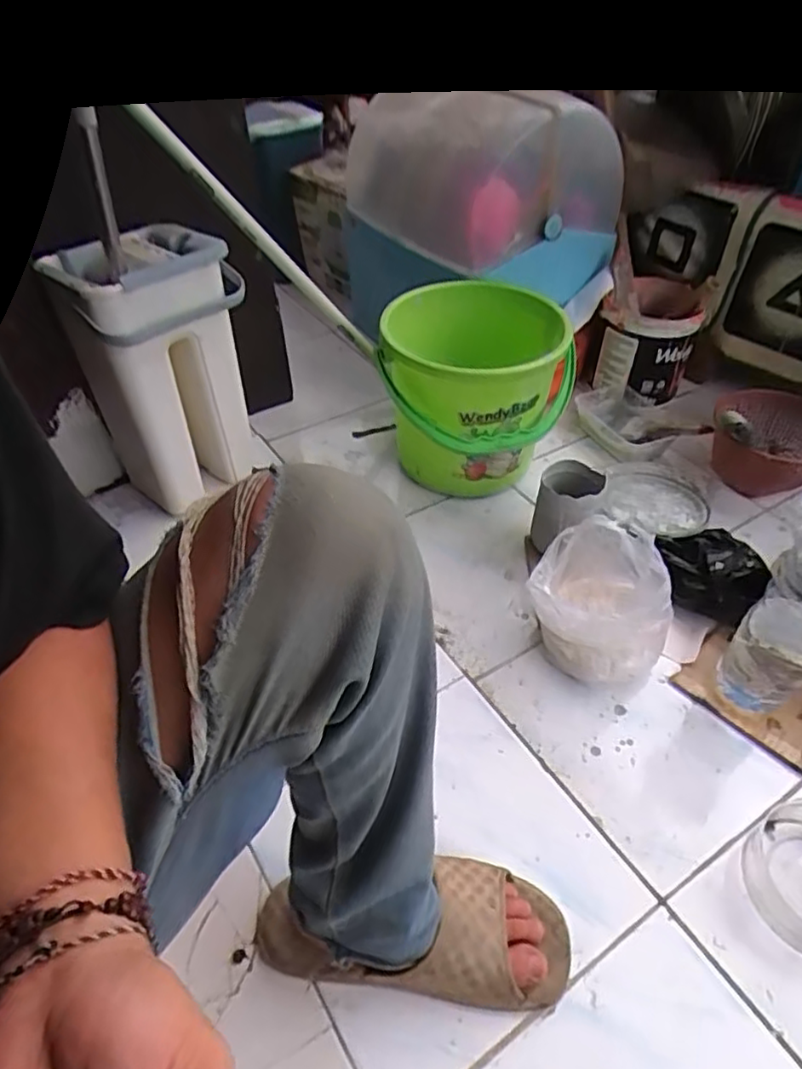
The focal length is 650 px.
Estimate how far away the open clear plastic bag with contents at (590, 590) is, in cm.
77.7
